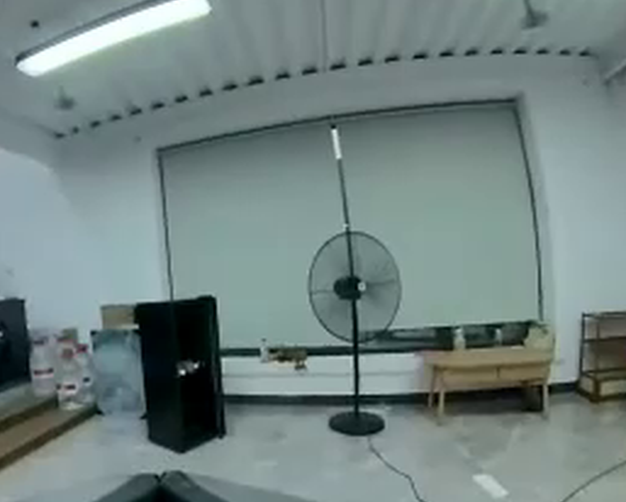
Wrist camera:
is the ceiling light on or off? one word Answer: On
camera to the spot at [176, 371] distance pls
Report lengths in cm. Answer: 216 cm.
Would the tall black fan at [351, 288] be more than 100 cm from the camera in this shot? Write 1 for yes and 0 for no. Answer: 1
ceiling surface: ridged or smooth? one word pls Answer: Ridged
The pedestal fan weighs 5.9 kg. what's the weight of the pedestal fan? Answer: The pedestal fan weighs 5.9 kg.
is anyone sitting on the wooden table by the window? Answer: No, nobody's there
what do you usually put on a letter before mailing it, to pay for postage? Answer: A postage stamp
